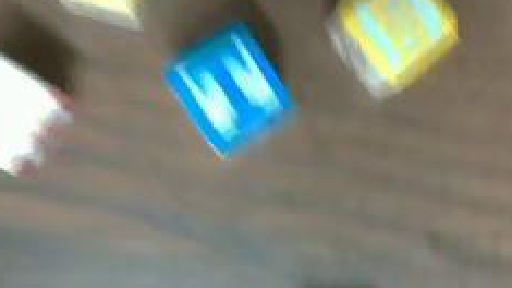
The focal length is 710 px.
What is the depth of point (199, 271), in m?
0.26
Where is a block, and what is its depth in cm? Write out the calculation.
Pixel: (223, 77)
Opposite edges: (199, 44), (261, 136)
Size in the image = sqrt((261 - 199)**2 + (136 - 44)**2) = 111 px
Actual size ~ 3.6 cm
Distance from the camera = focal length * actual size / size in the image = 710 * 3.6 / 111 = 23.0 cm
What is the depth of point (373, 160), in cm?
26.3
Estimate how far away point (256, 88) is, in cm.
22.8
